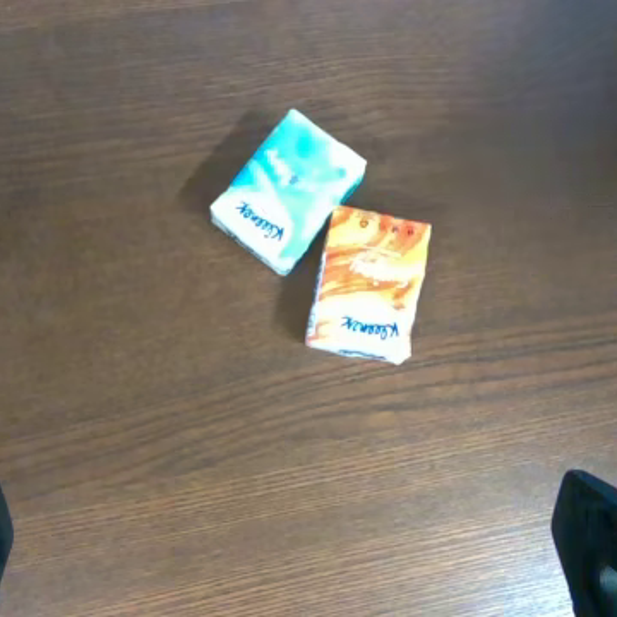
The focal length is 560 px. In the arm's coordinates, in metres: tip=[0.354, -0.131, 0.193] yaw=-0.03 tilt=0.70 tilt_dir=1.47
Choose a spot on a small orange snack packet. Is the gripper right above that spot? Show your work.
Small orange snack packet: pixel (377, 242)
Spot straight below the gripper: (257, 466)
Offset right in the picture ≈ 0.059 m
Offset up in the picture ≈ 0.115 m
Picture right, in the arm's axes = (cos(yaw), sin(yaw)) = (cos(-0.03), sin(-0.03)) = (1.000, -0.030)
Picture up, in the arm's axes = (-sin(yaw), cos(yaw)) = (0.030, 1.000)
Move = offset right · picture right + offset up · picture up = 0.059 · (1.000, -0.030) + 0.115 · (0.030, 1.000) = (0.062, 0.113) m
Target = tip + move = (0.354, -0.131) + (0.062, 0.113) = (0.416, -0.018) m
Distance to move = √(0.062² + 0.113²) = 0.129 m
Lined up (within 0.02 m)? 0.129 ≥ 0.02, so no
